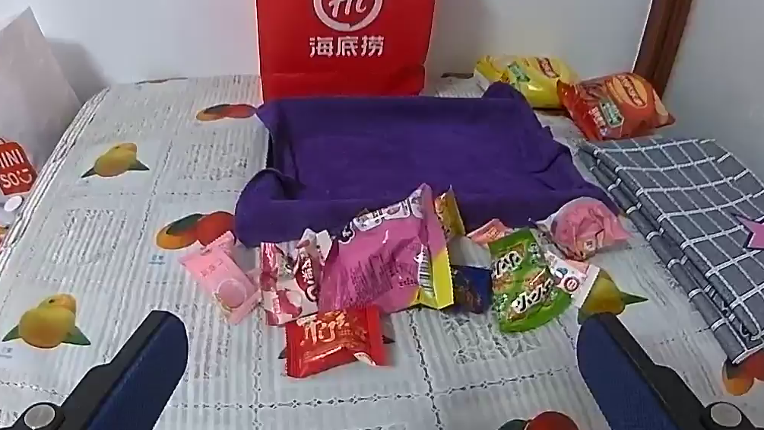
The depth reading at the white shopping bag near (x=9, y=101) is 484 millimetres.
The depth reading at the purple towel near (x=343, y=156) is 526 millimetres.
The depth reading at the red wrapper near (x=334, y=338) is 314 millimetres.
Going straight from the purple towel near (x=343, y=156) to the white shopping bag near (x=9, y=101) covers 476 millimetres.
